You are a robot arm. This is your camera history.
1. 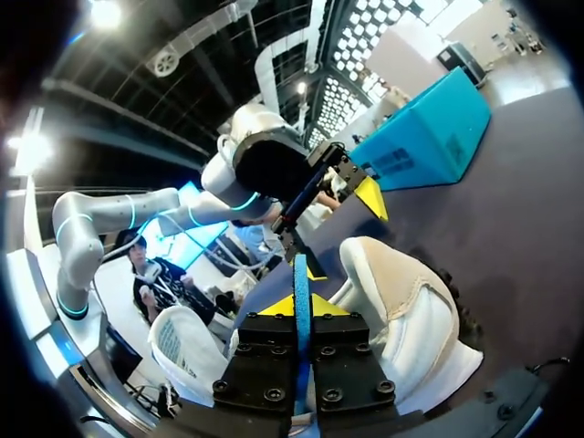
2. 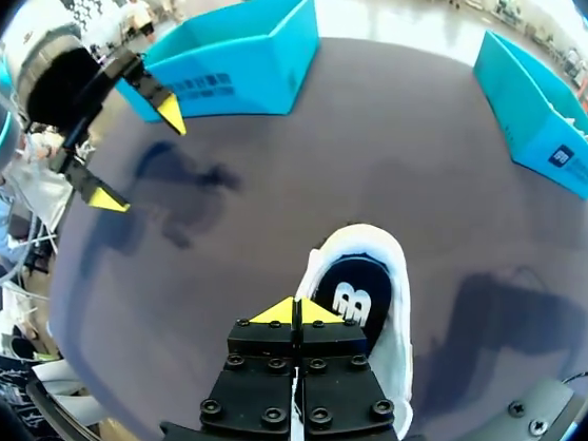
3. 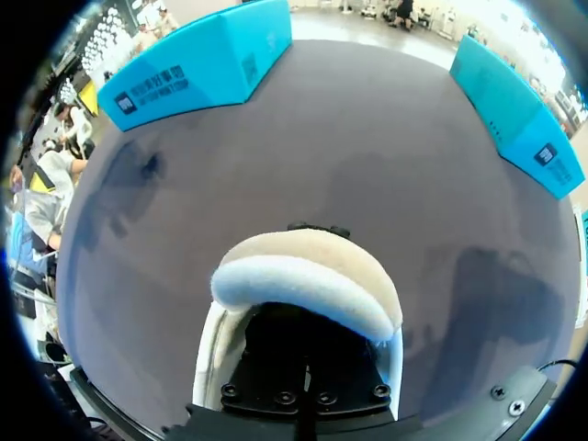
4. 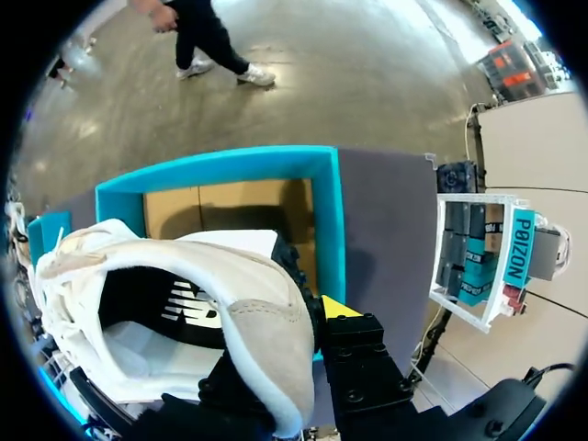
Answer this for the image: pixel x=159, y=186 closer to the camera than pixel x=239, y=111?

yes

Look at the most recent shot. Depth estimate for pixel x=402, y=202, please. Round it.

0.39 metres

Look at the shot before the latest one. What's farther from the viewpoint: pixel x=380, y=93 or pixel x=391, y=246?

pixel x=380, y=93

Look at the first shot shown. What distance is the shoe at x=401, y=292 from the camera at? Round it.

0.07 metres

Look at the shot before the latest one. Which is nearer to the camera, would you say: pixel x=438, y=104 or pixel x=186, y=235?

pixel x=186, y=235

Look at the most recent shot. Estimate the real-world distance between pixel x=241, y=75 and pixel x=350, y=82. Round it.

0.77 metres

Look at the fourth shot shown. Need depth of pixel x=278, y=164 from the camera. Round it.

0.25 metres

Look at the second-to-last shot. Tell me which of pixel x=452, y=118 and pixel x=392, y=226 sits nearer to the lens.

pixel x=392, y=226

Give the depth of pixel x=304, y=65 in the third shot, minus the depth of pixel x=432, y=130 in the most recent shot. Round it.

-1.00 metres

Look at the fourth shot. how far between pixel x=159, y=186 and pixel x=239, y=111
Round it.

1.03 metres

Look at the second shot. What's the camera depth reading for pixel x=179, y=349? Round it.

0.23 metres

